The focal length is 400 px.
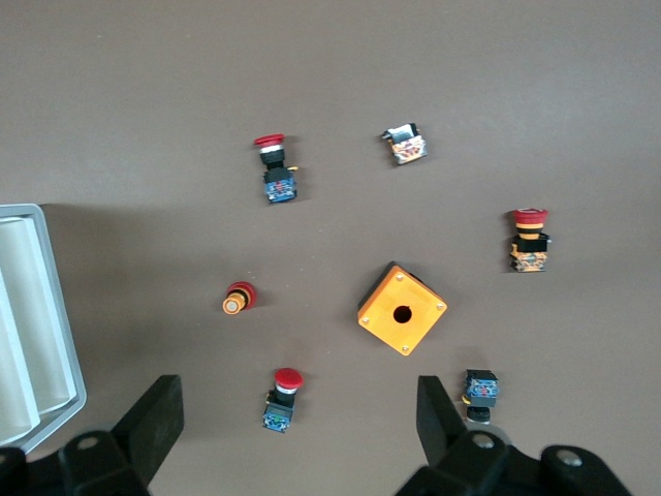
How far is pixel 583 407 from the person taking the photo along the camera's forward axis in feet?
1.771

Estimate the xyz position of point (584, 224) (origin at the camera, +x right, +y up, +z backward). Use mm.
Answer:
(312, 35, -495)

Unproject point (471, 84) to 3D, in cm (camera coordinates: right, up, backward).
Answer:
(16.3, 19.9, -47.0)

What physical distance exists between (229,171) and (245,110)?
0.076 meters

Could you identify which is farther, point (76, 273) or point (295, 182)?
point (76, 273)

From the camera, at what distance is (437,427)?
0.122 meters

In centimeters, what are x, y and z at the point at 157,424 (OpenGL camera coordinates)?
(-5.8, -5.6, -13.0)

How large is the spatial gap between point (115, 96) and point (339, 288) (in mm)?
367

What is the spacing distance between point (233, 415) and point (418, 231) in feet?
1.184

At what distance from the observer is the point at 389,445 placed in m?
0.561

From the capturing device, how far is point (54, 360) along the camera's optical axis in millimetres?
524

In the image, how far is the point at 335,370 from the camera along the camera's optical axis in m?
0.543

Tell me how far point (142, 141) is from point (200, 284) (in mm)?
195

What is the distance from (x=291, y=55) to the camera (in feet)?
1.548

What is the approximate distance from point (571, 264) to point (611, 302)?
0.248 ft

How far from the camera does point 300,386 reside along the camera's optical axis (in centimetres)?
55.0

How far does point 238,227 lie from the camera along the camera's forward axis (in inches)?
20.17

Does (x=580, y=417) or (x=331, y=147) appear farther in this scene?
(x=580, y=417)

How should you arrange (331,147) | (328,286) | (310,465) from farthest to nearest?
(310,465), (328,286), (331,147)

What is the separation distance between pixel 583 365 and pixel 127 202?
0.635 metres

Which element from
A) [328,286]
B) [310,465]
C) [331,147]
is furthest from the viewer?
[310,465]

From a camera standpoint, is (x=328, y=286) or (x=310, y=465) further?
(x=310, y=465)

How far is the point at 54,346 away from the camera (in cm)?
52.2
